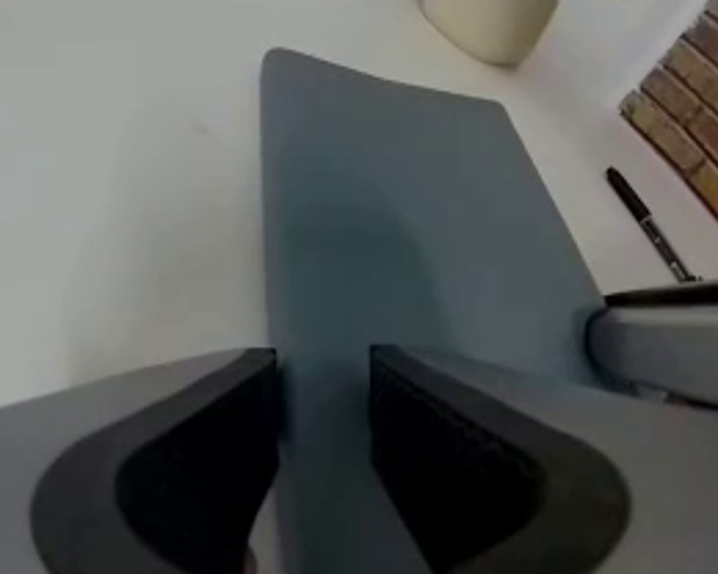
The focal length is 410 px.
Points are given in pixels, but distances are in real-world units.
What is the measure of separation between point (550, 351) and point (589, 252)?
0.107 meters

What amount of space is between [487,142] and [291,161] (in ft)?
0.379

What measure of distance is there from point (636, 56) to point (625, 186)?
484mm

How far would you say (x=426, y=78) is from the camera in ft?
0.858

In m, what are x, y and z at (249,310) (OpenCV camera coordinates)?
(-0.034, 0.008, 0.134)

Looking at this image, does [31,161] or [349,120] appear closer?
[31,161]

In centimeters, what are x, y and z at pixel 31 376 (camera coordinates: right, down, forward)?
(-8.3, 2.9, 9.6)

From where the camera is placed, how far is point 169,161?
0.142 meters

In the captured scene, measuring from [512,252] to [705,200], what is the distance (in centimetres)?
71.7

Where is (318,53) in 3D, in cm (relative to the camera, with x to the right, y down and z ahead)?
(-2.3, -13.7, 21.9)

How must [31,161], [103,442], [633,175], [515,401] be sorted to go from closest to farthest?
[103,442], [515,401], [31,161], [633,175]

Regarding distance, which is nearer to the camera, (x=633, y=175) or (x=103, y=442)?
(x=103, y=442)

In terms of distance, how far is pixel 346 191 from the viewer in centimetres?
15.2

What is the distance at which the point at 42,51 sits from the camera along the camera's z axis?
130mm

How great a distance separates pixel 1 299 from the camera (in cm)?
9.7

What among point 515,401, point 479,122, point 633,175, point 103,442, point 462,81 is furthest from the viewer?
point 633,175

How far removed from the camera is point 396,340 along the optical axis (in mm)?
144

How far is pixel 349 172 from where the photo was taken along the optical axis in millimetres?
155

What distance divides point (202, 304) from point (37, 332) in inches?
1.90

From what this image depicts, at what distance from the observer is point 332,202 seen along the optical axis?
0.149 metres

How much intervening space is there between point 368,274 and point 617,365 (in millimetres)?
105

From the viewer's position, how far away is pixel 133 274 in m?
0.120
